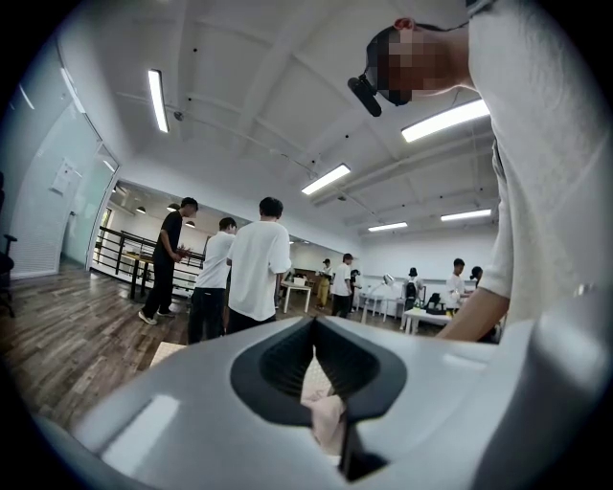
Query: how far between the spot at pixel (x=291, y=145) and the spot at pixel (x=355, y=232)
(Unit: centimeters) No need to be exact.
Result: About 391 cm.
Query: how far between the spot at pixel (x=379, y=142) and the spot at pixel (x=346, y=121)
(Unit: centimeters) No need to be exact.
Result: About 73 cm.
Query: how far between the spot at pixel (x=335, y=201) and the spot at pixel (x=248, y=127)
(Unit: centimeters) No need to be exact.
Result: About 300 cm.
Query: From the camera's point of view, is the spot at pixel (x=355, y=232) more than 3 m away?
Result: yes
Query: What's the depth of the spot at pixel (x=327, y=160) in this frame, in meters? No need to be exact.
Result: Somewhere near 2.93 m.
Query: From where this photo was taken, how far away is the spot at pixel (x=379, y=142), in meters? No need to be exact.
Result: Roughly 2.17 m.
